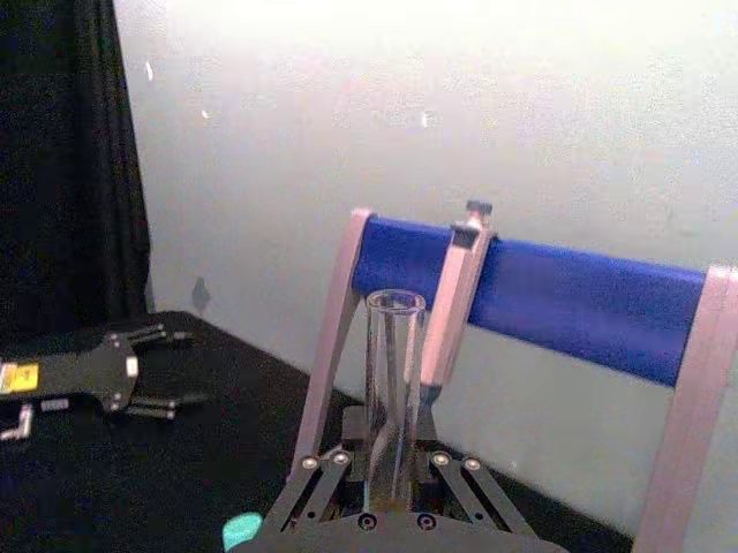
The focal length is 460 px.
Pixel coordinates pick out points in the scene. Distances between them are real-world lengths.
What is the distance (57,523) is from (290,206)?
435 millimetres

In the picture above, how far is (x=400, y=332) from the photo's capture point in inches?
4.93

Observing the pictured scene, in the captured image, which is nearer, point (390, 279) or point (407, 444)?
point (407, 444)

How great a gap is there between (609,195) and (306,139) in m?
0.378

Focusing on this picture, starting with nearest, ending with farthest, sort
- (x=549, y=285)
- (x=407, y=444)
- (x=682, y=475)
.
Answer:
(x=407, y=444) → (x=682, y=475) → (x=549, y=285)

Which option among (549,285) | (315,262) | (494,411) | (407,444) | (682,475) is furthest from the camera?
(315,262)

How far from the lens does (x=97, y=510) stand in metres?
0.403

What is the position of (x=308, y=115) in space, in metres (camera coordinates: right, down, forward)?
(-0.075, -0.210, 0.589)

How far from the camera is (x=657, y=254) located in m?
0.360

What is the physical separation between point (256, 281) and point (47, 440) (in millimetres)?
342

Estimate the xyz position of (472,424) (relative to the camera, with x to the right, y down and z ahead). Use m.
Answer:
(0.117, 0.164, 0.503)

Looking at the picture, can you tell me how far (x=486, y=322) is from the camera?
33.2 centimetres

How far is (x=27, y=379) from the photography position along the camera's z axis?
35.3cm

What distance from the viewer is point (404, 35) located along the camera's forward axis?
474 mm

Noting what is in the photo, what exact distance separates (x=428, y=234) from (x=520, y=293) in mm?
92

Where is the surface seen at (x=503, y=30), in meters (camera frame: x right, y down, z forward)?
(0.124, -0.223, 0.407)

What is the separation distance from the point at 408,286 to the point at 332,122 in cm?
28.3

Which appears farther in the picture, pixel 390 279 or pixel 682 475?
pixel 390 279

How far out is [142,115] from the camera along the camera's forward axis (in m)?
0.881

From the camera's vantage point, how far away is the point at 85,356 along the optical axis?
38.5 cm

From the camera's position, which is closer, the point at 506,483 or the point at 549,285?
the point at 549,285

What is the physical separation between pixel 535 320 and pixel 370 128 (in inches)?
12.43

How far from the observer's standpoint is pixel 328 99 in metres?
0.561
